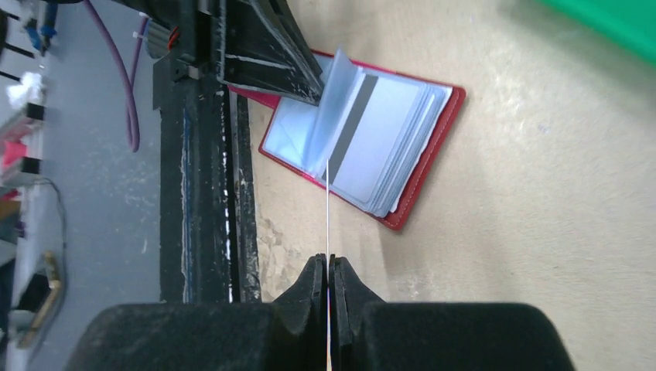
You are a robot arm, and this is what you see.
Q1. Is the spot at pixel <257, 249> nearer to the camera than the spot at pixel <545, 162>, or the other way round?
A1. The spot at pixel <545, 162>

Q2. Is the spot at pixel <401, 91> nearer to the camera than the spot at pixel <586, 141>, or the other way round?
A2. The spot at pixel <586, 141>

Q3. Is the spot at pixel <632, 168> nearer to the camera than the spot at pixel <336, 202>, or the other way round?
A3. The spot at pixel <632, 168>

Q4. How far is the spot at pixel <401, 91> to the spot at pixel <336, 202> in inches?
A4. 3.8 inches

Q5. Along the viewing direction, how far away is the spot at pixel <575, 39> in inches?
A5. 7.5 inches

